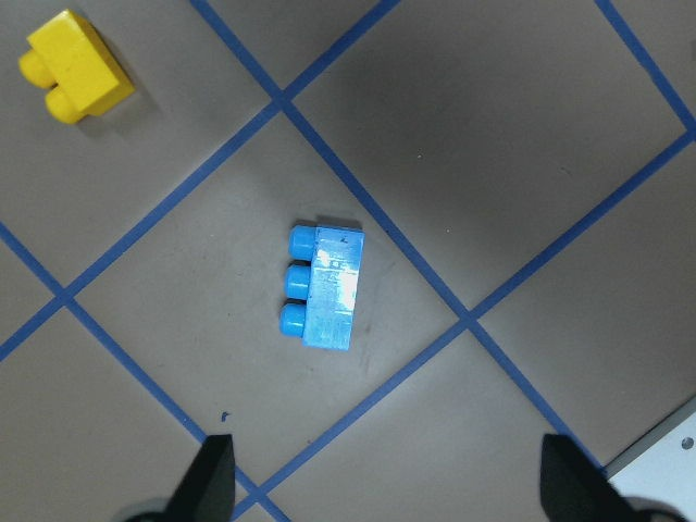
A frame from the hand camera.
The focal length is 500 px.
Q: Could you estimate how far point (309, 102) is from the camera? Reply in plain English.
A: Its depth is about 39.8 centimetres.
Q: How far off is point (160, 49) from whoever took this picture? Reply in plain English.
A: About 38.9 centimetres from the camera.
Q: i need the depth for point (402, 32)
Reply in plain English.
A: The depth is 39.2 centimetres.
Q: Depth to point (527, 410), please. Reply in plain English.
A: I'd estimate 44.1 centimetres.
